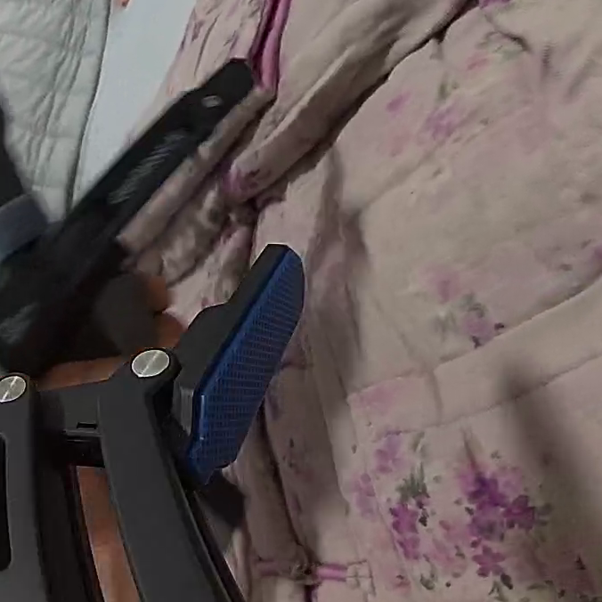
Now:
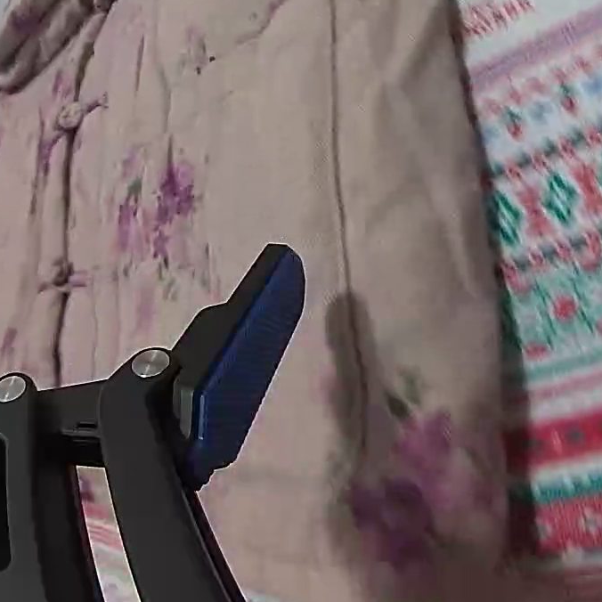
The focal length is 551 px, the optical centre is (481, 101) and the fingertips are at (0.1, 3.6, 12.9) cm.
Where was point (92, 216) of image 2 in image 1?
[329, 502]
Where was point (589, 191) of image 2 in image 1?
out of view
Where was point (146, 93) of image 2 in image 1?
[385, 364]
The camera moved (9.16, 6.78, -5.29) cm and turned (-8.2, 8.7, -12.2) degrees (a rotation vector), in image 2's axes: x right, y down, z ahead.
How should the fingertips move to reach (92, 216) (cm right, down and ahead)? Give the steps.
In image 1: (329, 502)
Lens distortion: too large to triangulate
Depth ~ 25.4 cm
Right of the camera ~ -22.4 cm
Down from the camera ~ 6.6 cm
From the fingertips = (right, down, depth) - fingertips = (-22.4, 6.6, 25.4) - (0.1, 3.6, 12.9) = (-22.5, 3.0, 12.5) cm
Between the fingers? no
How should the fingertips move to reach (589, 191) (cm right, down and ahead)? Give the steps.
In image 1: out of view, so can't triangulate
Depth ~ 15.9 cm
Right of the camera = (x - centre x) * depth / focal length = (589 - 481) * 15.9 / 551 = 3.1 cm
Down from the camera = (y - centre y) * depth / focal length = (191 - 101) * 15.9 / 551 = 2.6 cm
From the fingertips = (right, down, depth) - fingertips = (3.1, 2.6, 15.9) - (0.1, 3.6, 12.9) = (3.0, -1.0, 3.0) cm
Between the fingers? no
